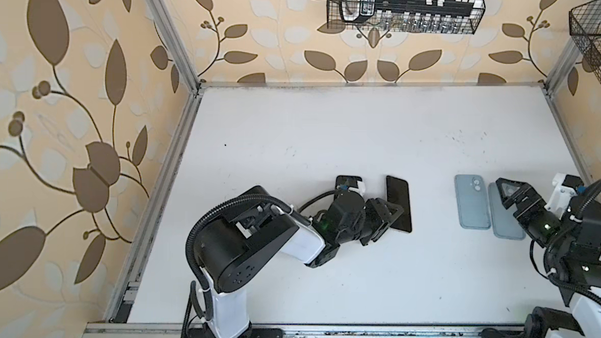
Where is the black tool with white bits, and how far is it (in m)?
(415, 6), 0.840 m
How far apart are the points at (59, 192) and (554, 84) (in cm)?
134.2
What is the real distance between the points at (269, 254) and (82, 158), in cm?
52.8
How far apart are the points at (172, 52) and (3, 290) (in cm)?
72.5
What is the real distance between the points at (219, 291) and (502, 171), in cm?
80.3
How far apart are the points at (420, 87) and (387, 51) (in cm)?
16.8
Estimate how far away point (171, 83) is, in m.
1.152
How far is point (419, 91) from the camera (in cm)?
122.2
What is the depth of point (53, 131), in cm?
69.4
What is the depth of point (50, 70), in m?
0.689
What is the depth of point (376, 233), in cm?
82.9
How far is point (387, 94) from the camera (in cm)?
120.7
